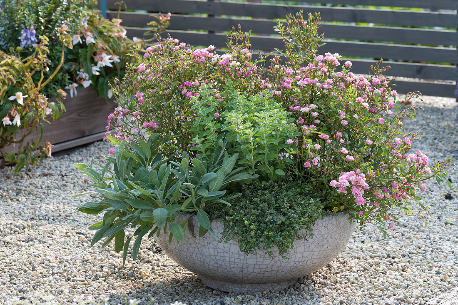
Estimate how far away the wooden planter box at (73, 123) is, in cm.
380.0
